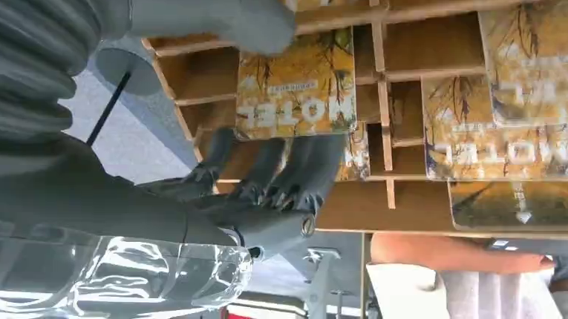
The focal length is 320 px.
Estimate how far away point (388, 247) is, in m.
0.519
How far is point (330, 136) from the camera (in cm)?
13.7
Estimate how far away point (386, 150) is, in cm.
14.9
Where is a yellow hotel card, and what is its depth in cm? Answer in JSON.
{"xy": [297, 90], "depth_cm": 13.8}
